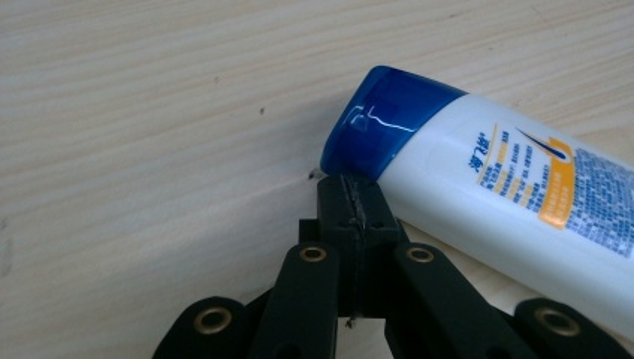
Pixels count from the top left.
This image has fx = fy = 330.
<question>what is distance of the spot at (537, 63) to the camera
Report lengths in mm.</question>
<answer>163 mm.</answer>
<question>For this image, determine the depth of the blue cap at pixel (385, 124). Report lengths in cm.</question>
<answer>11.1 cm, roughly.</answer>
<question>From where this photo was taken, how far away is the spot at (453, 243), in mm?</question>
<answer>Around 118 mm.</answer>
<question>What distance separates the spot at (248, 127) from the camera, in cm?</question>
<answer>I'd say 13.9 cm.</answer>
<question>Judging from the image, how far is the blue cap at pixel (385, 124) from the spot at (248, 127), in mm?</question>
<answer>That's roughly 60 mm.</answer>
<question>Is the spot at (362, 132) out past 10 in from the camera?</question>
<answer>no</answer>
